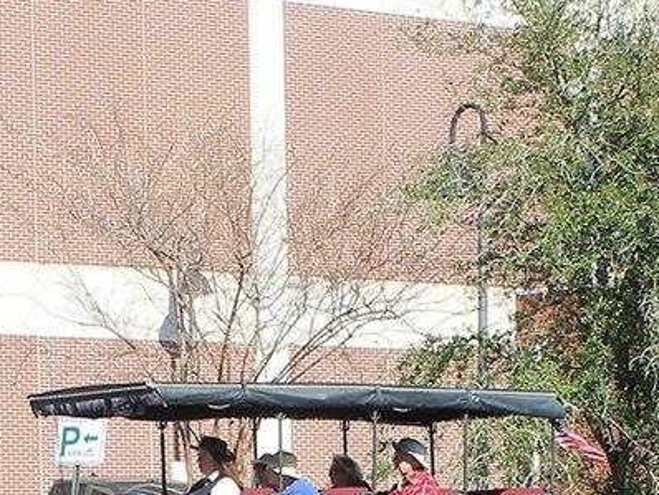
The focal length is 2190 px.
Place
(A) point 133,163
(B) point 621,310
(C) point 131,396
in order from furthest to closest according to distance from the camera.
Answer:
(A) point 133,163, (B) point 621,310, (C) point 131,396

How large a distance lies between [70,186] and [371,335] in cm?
653

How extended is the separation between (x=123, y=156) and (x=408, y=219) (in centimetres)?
514

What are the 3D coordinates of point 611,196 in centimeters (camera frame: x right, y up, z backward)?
(261, 47, -2037)

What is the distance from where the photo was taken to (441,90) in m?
43.8

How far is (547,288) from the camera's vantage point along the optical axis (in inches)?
847

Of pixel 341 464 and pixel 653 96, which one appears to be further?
pixel 653 96

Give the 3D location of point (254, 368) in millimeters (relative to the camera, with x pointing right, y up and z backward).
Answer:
(-1283, -2060, -37208)

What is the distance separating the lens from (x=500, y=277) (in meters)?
21.6

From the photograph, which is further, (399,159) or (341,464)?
(399,159)

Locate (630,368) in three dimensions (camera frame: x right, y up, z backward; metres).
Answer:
(2.86, -1.15, -20.96)

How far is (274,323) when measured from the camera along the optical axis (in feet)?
121

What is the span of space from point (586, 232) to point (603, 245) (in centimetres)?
20

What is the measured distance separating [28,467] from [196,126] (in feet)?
22.4

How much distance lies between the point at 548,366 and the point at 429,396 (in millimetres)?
4651

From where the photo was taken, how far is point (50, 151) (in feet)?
128

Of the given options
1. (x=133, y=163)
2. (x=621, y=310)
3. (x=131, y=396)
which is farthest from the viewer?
(x=133, y=163)

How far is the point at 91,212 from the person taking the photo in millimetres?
37880

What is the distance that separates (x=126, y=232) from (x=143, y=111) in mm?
3497

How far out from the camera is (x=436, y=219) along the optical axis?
68.7 ft

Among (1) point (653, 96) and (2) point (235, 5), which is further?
(2) point (235, 5)

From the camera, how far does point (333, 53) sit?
42735 millimetres

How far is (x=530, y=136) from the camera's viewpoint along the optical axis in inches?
871
